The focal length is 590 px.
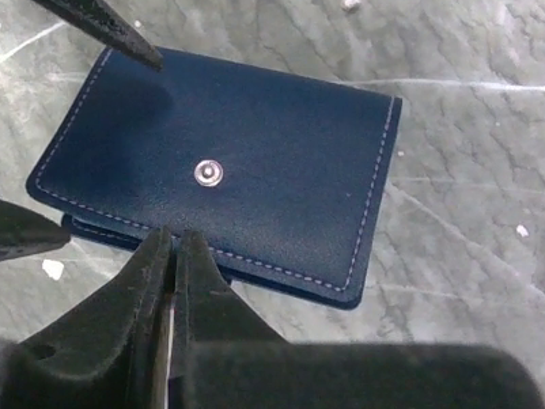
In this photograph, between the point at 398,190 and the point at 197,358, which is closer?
the point at 197,358

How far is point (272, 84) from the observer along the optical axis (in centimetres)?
19.1

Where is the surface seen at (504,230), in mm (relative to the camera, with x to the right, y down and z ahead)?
(80, 9, 217)

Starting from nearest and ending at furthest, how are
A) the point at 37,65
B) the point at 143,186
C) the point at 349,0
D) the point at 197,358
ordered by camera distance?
the point at 197,358 < the point at 143,186 < the point at 349,0 < the point at 37,65

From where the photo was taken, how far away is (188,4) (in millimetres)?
215

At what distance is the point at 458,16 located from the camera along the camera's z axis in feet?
0.669

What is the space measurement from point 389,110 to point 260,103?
0.041m

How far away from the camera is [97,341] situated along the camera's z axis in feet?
0.251

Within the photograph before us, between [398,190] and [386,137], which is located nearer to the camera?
[386,137]

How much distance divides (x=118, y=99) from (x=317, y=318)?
0.112 meters

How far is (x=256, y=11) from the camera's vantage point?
0.696ft

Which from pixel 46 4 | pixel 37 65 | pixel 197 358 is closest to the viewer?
pixel 197 358

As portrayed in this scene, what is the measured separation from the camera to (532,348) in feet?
0.734

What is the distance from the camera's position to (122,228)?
17.4cm

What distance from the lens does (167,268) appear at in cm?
11.3

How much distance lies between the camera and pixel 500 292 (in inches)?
8.71

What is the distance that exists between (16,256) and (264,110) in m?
0.087

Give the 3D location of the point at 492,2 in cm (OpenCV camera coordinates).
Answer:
(7.2, -6.7, 20.1)

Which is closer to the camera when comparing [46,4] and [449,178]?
[46,4]

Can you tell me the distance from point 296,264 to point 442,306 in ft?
0.256

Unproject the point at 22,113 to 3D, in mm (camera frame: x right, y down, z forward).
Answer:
(-104, -38, 233)

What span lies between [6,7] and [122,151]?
0.098 meters
